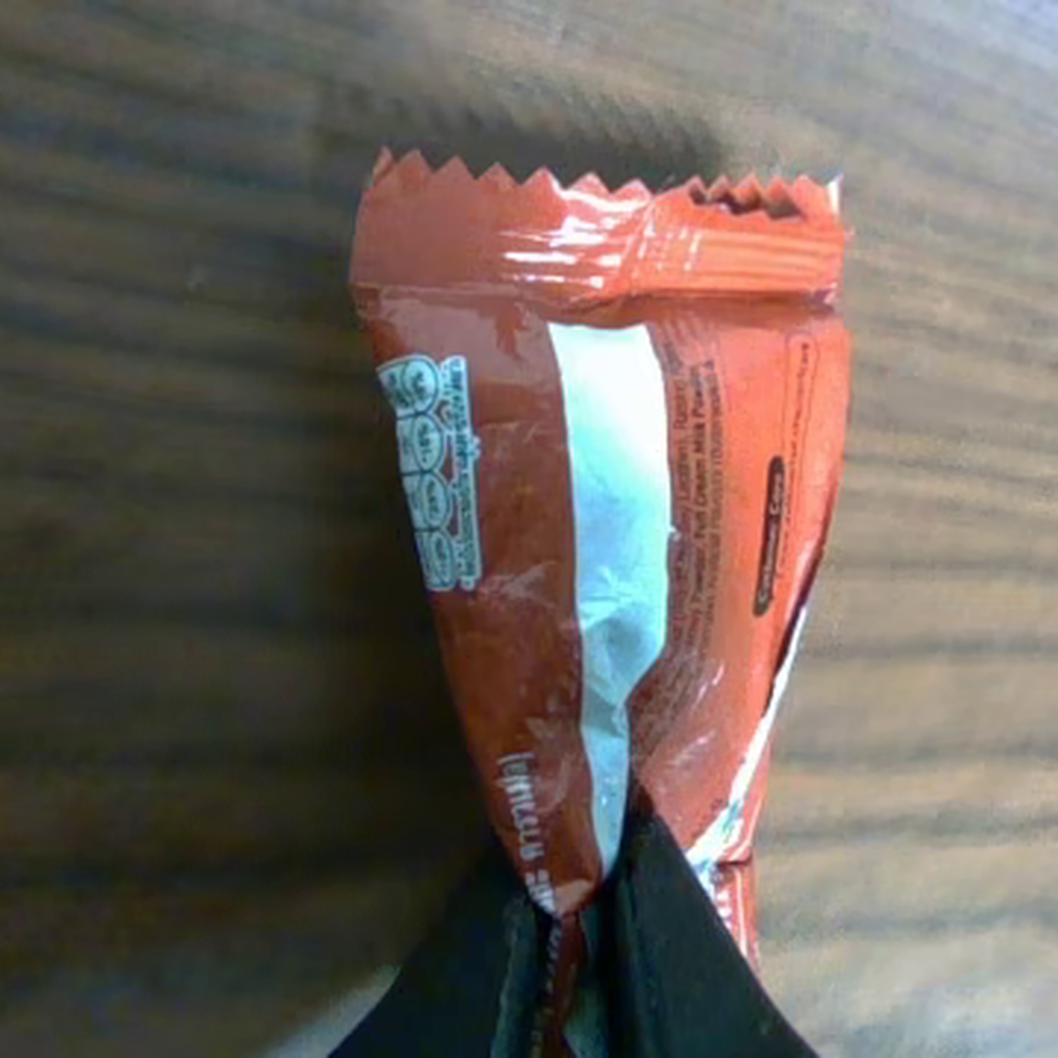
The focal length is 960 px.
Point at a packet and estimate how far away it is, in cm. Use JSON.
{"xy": [609, 339], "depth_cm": 8.5}
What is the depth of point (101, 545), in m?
0.082
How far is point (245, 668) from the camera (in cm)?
8.8
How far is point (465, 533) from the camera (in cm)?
8.0
